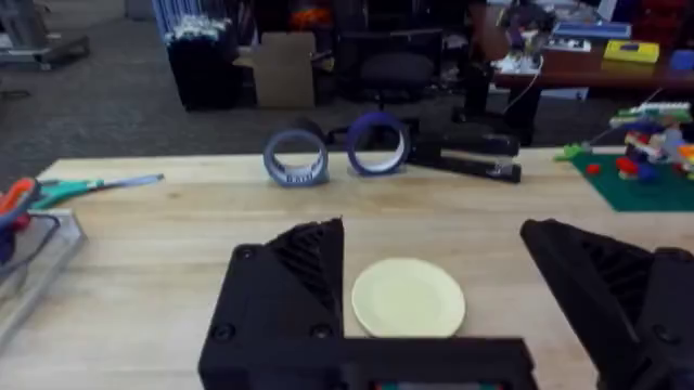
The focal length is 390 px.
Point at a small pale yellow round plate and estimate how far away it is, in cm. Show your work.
Location: (409, 297)
Opposite edges: (350, 297), (463, 297)
Apparent span = 463 - 350 = 113 px
Physical span ≈ 11.6 cm
Distance from the camera = focal length × physical span / apparent span = 390 × 11.6 / 113 = 40.0 cm
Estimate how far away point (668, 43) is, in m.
1.91
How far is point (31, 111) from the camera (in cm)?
331.9
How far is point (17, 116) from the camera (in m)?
3.24
